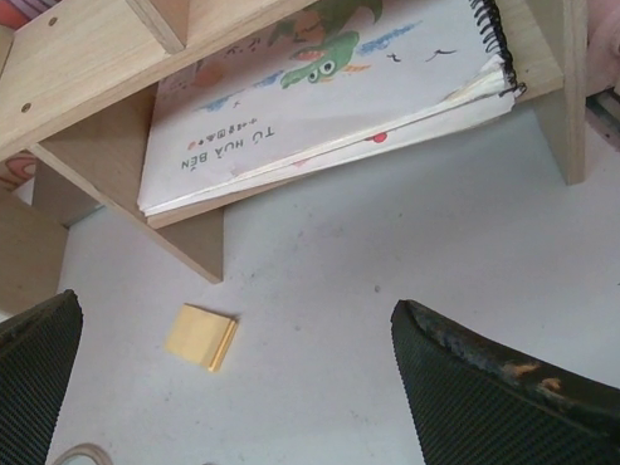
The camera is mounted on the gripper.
Input: Along the approach direction, how far is the bookshelf past the fingertips? Answer in centimetres. Number only.
Output: 21.2
Input: how much distance between gripper fingers and the spiral-bound picture book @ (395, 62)
Answer in centimetres. Number only.
Output: 25.7
Input: Horizontally speaking, is the bookshelf right of the tool tip?
Output: no
